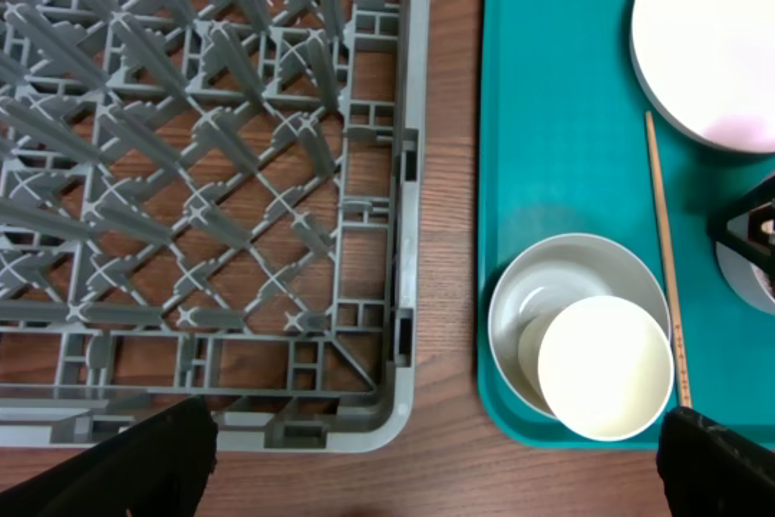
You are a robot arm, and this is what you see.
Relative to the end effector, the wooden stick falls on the right.
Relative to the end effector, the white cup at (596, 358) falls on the right.
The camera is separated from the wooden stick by 37 centimetres.
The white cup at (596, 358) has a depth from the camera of 25 centimetres.
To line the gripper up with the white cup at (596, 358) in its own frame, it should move 9 centimetres right and 9 centimetres down.
